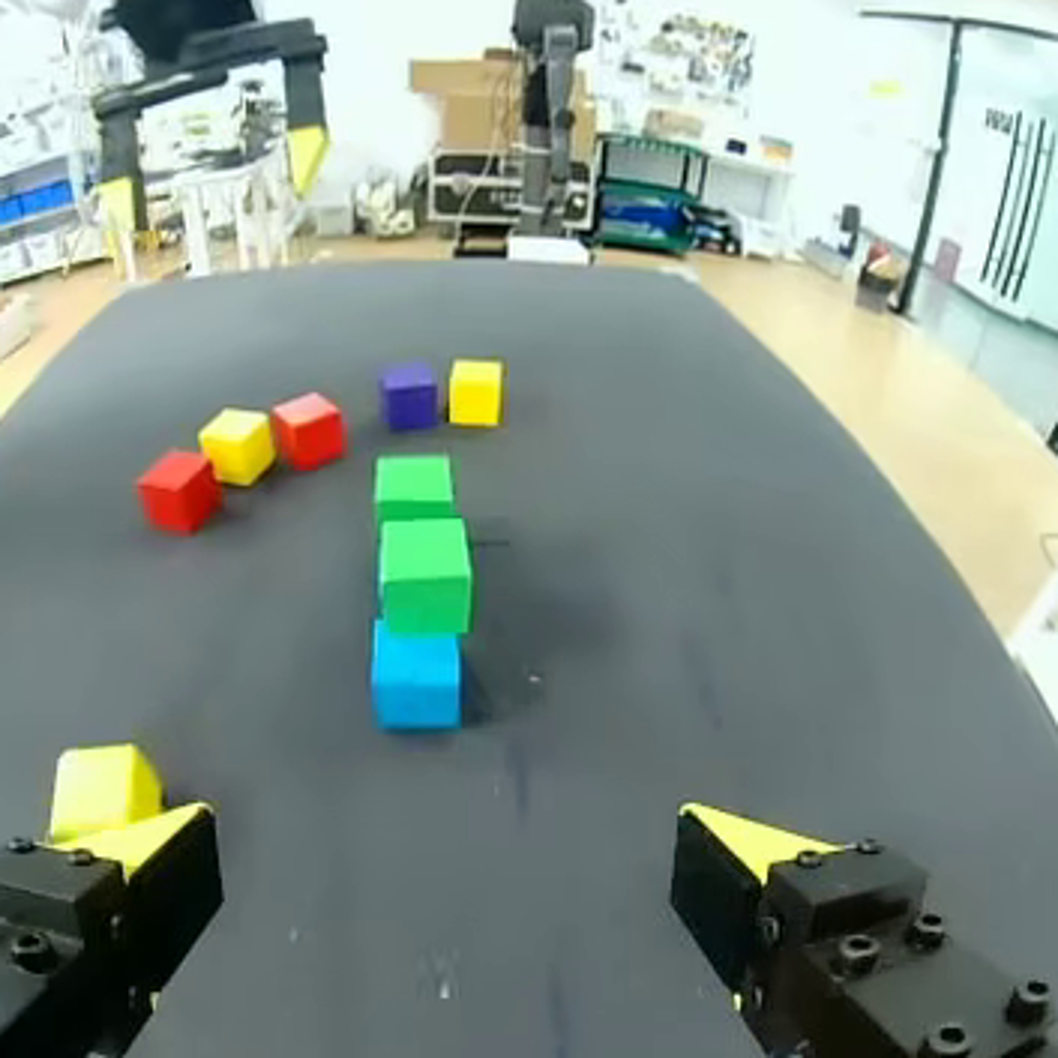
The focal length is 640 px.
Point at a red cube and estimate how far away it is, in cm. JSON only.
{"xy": [181, 493], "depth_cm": 29.3}
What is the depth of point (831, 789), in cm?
21.5
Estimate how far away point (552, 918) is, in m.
0.184
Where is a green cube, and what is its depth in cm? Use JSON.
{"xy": [421, 552], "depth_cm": 21.4}
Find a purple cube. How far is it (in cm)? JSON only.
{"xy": [412, 403], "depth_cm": 37.1}
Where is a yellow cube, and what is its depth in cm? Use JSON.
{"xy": [241, 442], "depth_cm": 32.1}
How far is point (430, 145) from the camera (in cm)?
326.6
